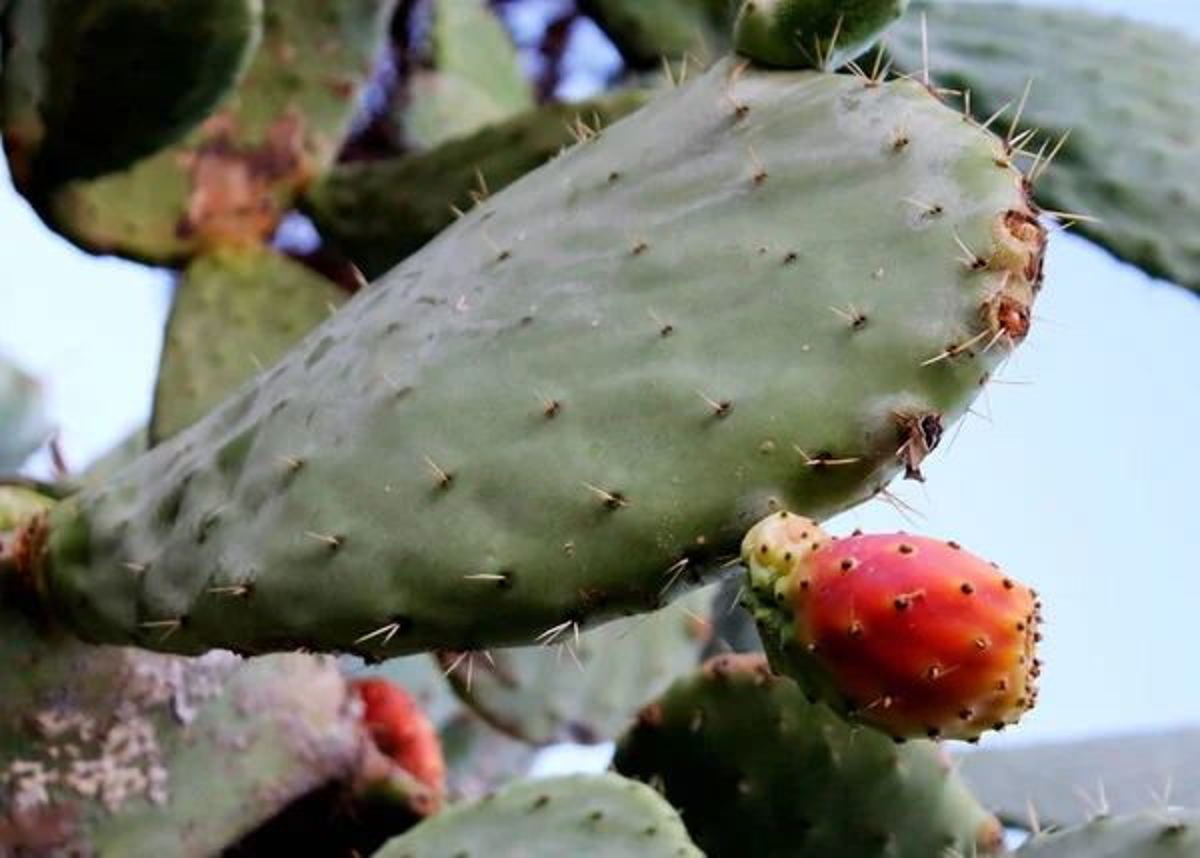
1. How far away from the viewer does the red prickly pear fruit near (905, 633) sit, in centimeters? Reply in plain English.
55.4 centimeters from the camera.
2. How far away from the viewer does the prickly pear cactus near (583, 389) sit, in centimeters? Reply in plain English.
64.0 centimeters from the camera.
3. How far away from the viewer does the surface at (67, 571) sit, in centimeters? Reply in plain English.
75.8 centimeters from the camera.
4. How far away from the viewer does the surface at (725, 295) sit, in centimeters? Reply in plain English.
64.2 centimeters from the camera.
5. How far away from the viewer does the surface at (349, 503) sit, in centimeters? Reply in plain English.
65.4 centimeters from the camera.
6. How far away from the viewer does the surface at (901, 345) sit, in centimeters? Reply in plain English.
60.6 centimeters from the camera.
